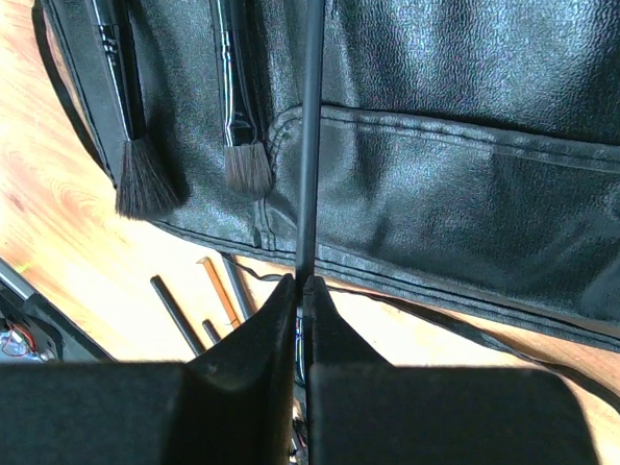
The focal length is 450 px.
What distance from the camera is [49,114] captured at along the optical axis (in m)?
0.258

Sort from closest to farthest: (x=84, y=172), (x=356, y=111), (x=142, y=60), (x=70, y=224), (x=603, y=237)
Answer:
(x=603, y=237) < (x=356, y=111) < (x=142, y=60) < (x=84, y=172) < (x=70, y=224)

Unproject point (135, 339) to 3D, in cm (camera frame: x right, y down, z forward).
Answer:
(-13.6, 8.4, 35.6)

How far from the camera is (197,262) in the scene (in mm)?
250

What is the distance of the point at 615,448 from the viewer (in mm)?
161

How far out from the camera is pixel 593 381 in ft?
0.496

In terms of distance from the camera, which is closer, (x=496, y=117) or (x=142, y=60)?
(x=496, y=117)

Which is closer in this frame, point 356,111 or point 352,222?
point 356,111

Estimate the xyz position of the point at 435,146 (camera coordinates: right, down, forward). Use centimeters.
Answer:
(3.9, -2.7, 13.7)

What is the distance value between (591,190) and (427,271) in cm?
5.7

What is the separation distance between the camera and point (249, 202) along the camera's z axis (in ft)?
0.626

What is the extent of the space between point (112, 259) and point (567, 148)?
28.2 centimetres

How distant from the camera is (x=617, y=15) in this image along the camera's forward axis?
99 millimetres

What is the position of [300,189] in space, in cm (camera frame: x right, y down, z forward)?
(-0.3, -1.4, 14.1)

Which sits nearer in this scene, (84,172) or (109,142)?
(109,142)

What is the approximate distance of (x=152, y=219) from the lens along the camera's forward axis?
0.208 meters

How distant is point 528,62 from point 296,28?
0.073 meters

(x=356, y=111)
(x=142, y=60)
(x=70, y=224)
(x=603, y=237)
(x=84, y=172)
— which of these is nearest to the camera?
(x=603, y=237)

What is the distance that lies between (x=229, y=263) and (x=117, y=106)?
0.292ft

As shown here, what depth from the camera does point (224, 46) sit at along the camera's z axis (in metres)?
0.152

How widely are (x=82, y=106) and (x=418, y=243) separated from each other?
0.178m

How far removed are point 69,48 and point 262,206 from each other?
0.397 feet

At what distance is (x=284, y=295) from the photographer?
0.120m
